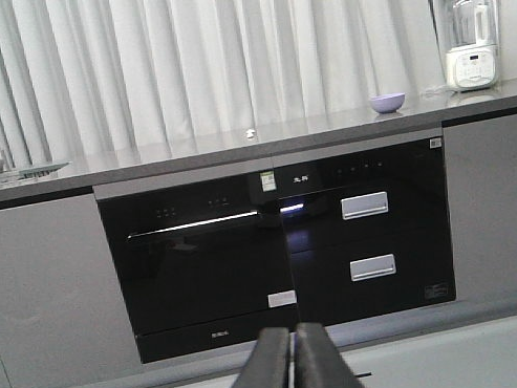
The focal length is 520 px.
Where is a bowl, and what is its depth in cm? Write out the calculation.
Location: (385, 104)
Opposite edges: (371, 106), (403, 101)
Size in the image = √((403 − 371)² + (106 − 101)²) = 32 px
True size ≈ 11.3 cm
Depth = focal length × true size / size in the image = 520 × 11.3 / 32 = 183.6 cm
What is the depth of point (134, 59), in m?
2.17
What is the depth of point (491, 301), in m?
1.95
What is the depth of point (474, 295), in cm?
193.4
